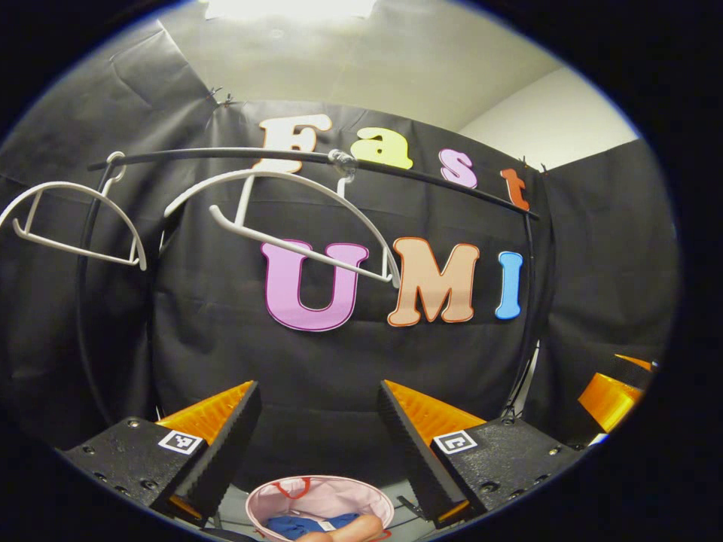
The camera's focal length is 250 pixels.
From the viewpoint of this photo, the black rail located at (x=321, y=159) is 30.1 cm away.
The camera sees the spot at pixel (x=218, y=140) at a depth of 65.0 cm.
The distance from the camera to the spot at pixel (x=430, y=292) is 71.9 cm.
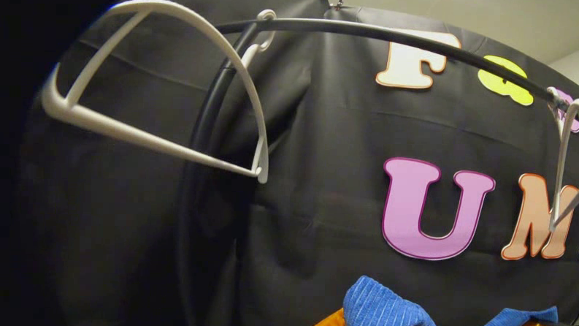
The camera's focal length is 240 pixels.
From the viewpoint of this photo, the black rail located at (x=404, y=36) is 18.7 cm away.
The camera sees the spot at pixel (x=347, y=171) at a depth of 59.1 cm.
The distance from the camera to the spot at pixel (x=310, y=235) is 57.0 cm.
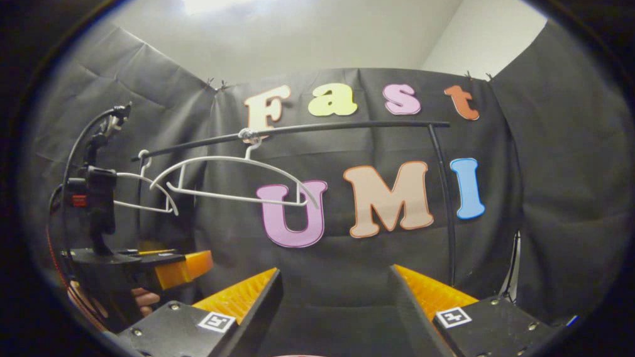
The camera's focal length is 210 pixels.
From the viewpoint of this photo, the spot at pixel (x=270, y=175) is 86.1 cm away.
The camera sees the rail located at (x=337, y=126) at a depth of 46.2 cm.
The distance from the camera to the spot at pixel (x=331, y=144) is 86.0 cm.
